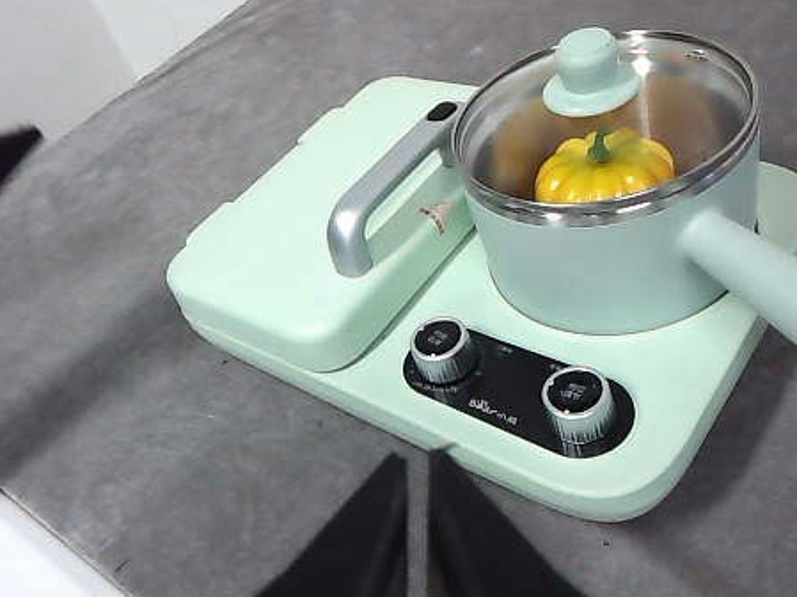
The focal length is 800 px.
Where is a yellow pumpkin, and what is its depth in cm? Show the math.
Pixel: (599, 166)
Edge pixels: (537, 175), (670, 154)
Size in pixels = √((670 − 537)² + (175 − 154)²) = 135 px
Real size ≈ 7.4 cm
Depth = focal length × real size / size in pixels = 800 × 7.4 / 135 = 43.9 cm
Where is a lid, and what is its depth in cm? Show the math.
Pixel: (657, 107)
Edge pixels: (455, 126), (757, 126)
Size in pixels = 757 − 455 = 302 px
Real size ≈ 15.6 cm
Depth = focal length × real size / size in pixels = 800 × 15.6 / 302 = 41.3 cm
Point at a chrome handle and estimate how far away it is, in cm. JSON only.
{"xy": [428, 137], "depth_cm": 48.5}
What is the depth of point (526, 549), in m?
0.089
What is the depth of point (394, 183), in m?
0.469
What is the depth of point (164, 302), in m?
0.657
